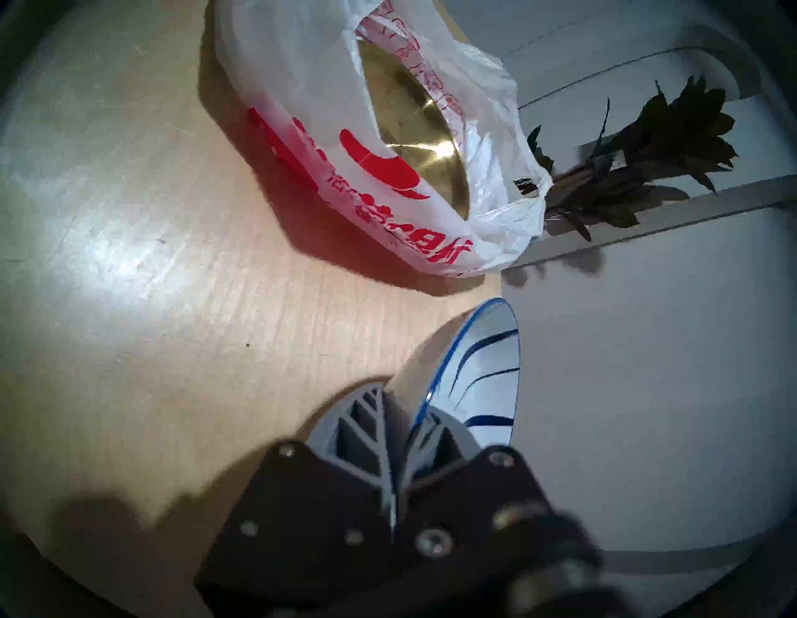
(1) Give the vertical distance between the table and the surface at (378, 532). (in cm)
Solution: 12.8
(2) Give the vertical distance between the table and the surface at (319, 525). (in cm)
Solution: 11.8
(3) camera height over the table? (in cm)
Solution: 17.3
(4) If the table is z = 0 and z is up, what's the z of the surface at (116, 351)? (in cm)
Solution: 0.0
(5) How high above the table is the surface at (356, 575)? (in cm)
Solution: 13.1
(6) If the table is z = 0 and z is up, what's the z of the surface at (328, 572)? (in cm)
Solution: 12.7
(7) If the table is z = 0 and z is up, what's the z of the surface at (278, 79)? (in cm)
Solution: 4.9
